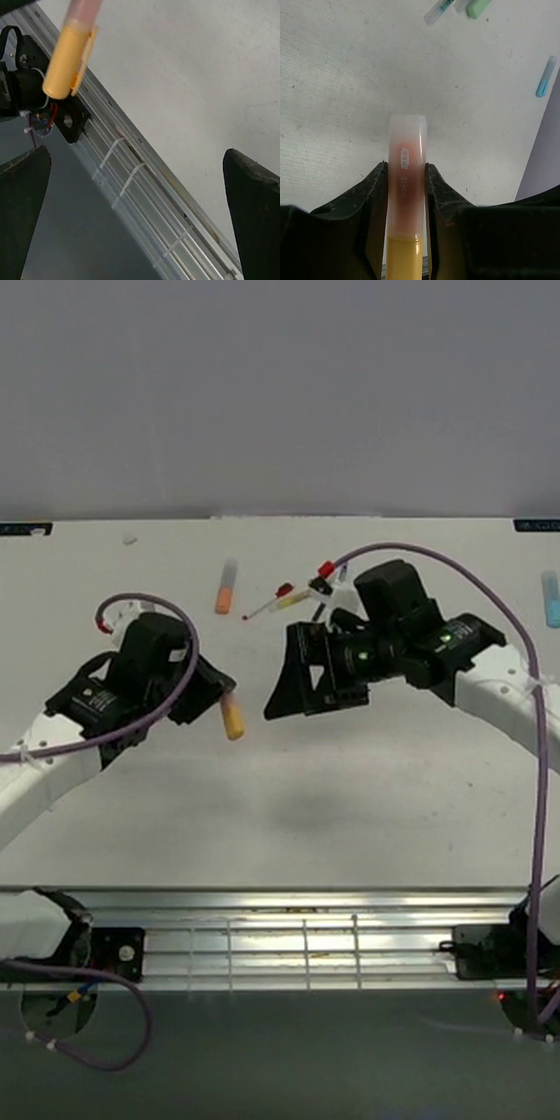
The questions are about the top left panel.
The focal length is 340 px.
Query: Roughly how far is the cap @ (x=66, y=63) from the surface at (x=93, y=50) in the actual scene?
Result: Approximately 29.1 centimetres.
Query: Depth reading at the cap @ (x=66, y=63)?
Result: Approximately 17.4 centimetres.
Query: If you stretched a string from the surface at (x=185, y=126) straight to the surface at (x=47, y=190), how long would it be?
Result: Approximately 35.4 centimetres.
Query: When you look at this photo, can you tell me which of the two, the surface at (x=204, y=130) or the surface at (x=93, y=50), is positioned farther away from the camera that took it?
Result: The surface at (x=93, y=50).
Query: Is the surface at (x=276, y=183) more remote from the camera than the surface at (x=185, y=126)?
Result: No.
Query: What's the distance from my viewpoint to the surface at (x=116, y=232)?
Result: Approximately 50.6 centimetres.
